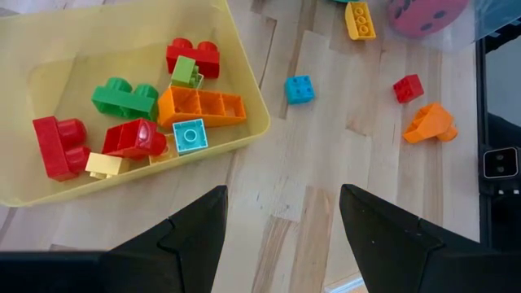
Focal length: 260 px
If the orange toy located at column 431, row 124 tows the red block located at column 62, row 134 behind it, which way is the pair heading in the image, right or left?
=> right
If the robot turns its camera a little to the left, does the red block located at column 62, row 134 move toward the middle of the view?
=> yes
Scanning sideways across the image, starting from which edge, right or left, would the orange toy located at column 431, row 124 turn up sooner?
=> right
